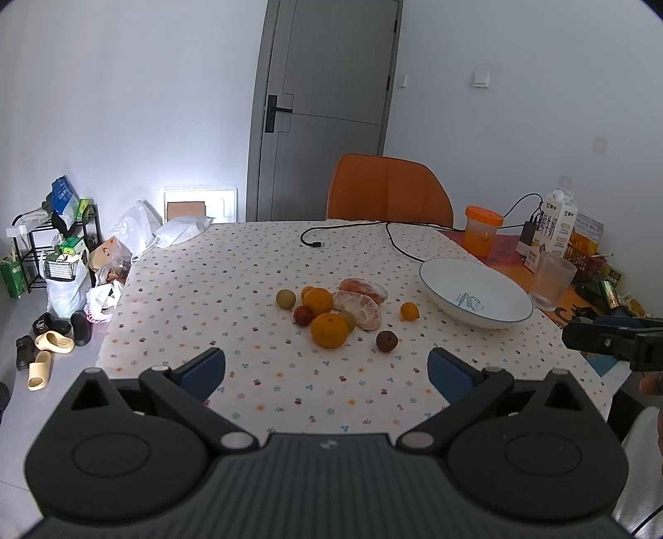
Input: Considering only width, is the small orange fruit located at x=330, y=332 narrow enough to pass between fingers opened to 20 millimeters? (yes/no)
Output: no
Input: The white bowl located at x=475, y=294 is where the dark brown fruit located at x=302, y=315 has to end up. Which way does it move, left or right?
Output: right
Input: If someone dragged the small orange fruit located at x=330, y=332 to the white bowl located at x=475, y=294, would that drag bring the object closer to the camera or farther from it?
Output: farther
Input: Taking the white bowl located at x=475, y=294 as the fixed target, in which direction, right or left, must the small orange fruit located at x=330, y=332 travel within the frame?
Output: right
